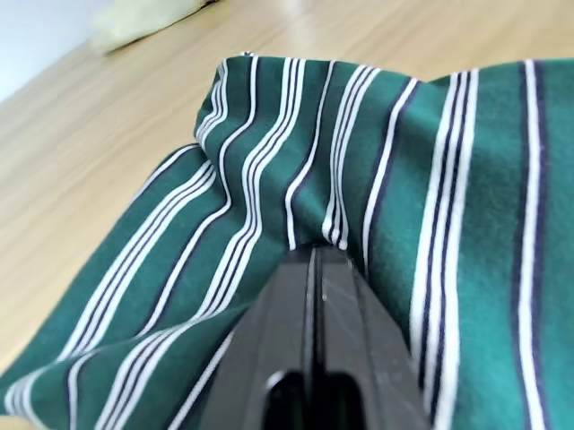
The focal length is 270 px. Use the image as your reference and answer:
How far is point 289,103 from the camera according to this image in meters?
0.123

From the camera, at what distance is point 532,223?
78mm

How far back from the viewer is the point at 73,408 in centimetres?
9.1

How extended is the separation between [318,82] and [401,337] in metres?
0.102

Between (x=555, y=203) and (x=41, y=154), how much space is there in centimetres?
37.4

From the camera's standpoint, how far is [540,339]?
0.072 meters

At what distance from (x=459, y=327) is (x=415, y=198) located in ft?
0.120

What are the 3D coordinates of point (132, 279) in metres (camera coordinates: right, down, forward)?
(-0.069, 0.021, 0.117)

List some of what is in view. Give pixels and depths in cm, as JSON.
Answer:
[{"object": "T-shirt", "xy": [269, 170], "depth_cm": 11.4}]

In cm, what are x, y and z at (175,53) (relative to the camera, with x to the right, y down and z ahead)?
(-13.9, -20.9, 32.1)

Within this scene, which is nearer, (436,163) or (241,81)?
(436,163)

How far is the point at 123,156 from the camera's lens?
21.0 centimetres

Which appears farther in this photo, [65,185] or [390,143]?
[65,185]

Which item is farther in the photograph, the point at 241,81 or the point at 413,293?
the point at 241,81

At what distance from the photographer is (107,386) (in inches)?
3.56

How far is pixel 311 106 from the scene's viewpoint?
115 millimetres

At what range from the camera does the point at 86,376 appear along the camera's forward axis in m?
0.093

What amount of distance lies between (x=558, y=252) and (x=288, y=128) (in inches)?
4.05
